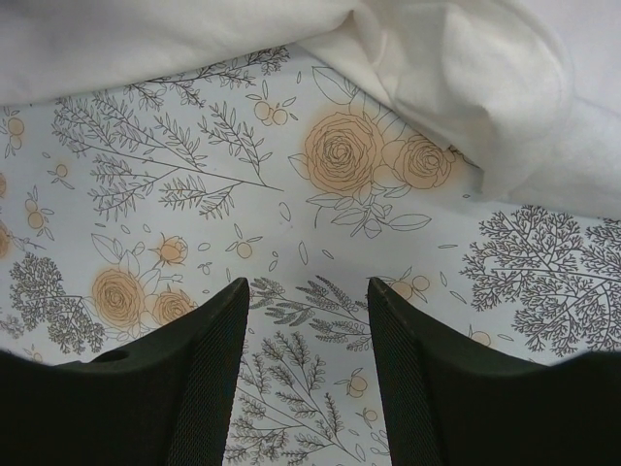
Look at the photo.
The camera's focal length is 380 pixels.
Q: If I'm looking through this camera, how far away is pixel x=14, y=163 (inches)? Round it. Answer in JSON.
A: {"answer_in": 10}
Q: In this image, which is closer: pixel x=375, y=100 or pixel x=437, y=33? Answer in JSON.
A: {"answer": "pixel x=437, y=33"}
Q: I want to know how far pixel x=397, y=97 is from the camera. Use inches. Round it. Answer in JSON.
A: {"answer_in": 7}
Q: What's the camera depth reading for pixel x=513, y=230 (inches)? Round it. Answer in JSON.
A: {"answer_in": 7}
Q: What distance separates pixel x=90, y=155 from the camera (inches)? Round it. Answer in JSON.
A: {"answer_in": 9}
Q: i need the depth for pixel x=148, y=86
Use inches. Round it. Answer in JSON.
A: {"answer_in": 8}
